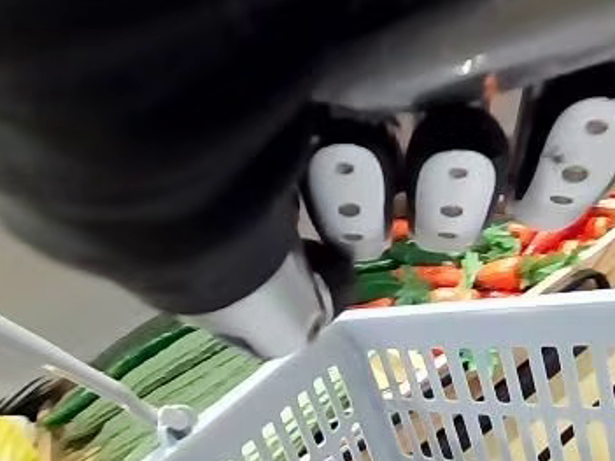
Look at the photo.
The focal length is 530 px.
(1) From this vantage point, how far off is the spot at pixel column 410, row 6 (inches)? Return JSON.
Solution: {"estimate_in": 2.5}
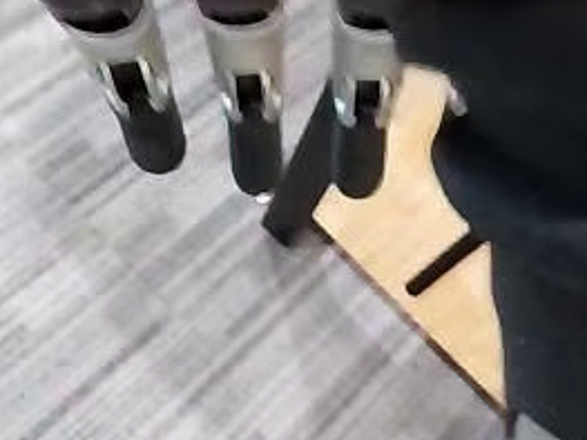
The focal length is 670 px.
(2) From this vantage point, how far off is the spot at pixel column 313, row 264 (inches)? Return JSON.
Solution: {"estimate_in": 23.6}
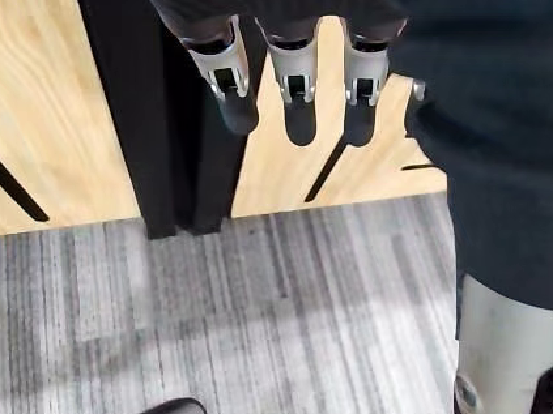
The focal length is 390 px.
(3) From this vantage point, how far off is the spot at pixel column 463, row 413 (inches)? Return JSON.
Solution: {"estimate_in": 3.4}
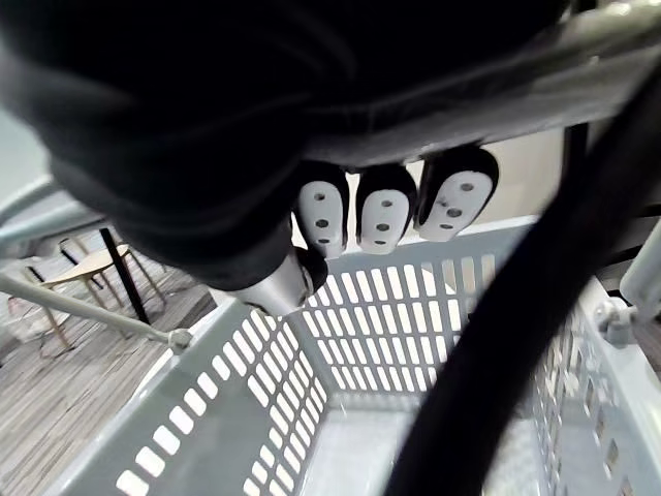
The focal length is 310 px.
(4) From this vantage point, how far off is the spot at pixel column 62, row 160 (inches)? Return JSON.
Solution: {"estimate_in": 2.1}
